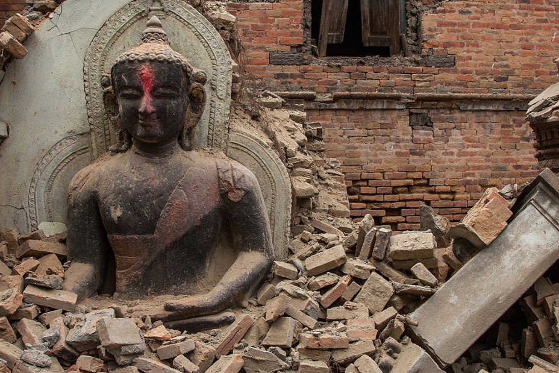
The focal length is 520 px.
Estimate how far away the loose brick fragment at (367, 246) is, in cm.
355.7
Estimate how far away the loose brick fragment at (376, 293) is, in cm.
329.9
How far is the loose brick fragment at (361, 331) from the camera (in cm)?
300.6
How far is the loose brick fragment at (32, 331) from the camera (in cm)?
264.1
